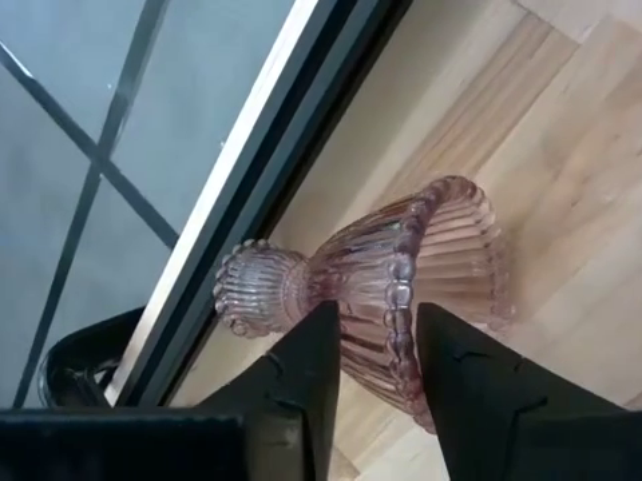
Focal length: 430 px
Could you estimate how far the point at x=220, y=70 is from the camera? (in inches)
Approximately 49.8 in.
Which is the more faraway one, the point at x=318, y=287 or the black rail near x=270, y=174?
The black rail near x=270, y=174 is the farther one.
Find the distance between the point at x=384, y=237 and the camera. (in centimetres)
It's about 10.7 cm away.
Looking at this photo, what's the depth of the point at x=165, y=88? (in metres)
Estimated at 1.388 m.
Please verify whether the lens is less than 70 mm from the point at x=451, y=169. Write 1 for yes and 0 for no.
0
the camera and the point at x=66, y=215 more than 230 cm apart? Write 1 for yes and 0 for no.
0
